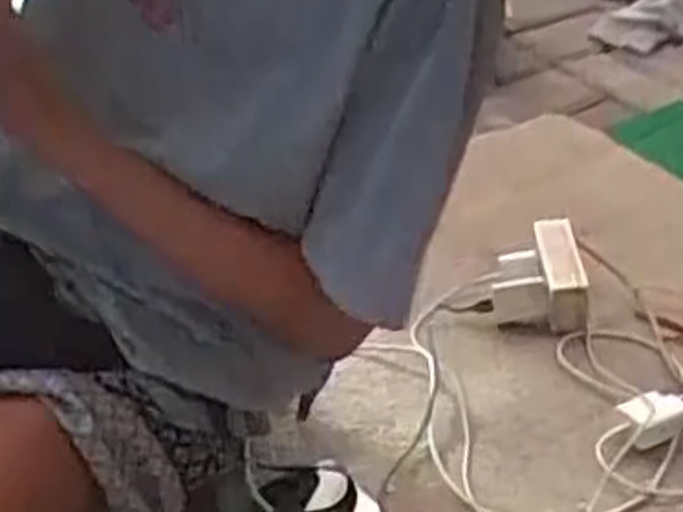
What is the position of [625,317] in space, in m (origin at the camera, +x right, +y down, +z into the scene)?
(0.284, 0.061, 1.108)

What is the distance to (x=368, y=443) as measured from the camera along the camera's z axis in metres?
0.935

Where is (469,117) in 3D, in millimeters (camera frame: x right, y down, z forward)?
(82, -88, 719)

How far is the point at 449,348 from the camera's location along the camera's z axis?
102.7 cm

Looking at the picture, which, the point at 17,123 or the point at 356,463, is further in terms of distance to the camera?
the point at 356,463

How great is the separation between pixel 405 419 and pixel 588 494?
16.6 centimetres

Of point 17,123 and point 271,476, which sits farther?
point 271,476

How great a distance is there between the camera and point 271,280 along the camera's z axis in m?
0.794

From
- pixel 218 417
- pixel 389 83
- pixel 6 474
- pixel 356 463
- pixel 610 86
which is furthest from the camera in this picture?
pixel 610 86

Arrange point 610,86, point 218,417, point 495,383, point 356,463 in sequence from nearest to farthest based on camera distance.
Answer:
1. point 218,417
2. point 356,463
3. point 495,383
4. point 610,86

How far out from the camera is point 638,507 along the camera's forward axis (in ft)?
2.903

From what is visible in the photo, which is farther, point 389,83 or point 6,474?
point 6,474

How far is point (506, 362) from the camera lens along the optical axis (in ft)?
3.355

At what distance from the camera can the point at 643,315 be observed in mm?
1112

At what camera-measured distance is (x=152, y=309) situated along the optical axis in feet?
2.544

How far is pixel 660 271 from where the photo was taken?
3.983 feet

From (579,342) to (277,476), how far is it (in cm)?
36.9

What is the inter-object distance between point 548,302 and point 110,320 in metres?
0.489

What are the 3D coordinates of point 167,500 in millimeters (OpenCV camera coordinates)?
(-122, 172, 790)

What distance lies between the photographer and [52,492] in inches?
29.25

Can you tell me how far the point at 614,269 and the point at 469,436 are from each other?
0.313 m

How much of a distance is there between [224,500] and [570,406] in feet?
1.107

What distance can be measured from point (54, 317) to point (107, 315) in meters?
0.076
